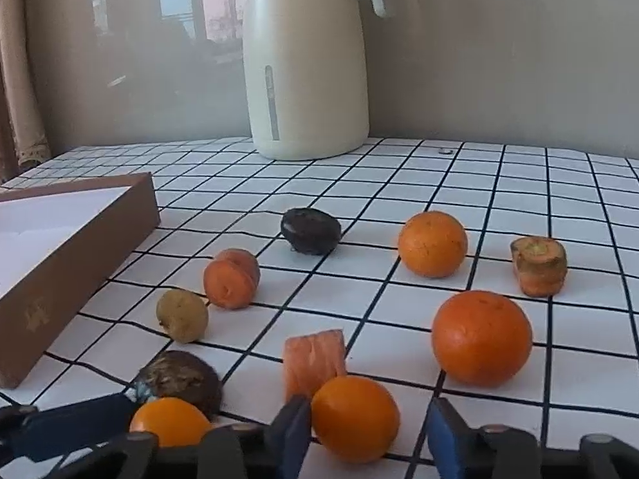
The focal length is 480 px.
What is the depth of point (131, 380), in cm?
21.3
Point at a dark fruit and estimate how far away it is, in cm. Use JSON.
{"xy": [315, 232], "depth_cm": 29.9}
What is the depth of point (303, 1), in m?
0.402
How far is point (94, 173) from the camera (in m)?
0.542
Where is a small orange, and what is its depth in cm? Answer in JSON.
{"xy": [354, 415], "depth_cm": 15.9}
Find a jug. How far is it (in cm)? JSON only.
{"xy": [301, 26], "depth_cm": 41.4}
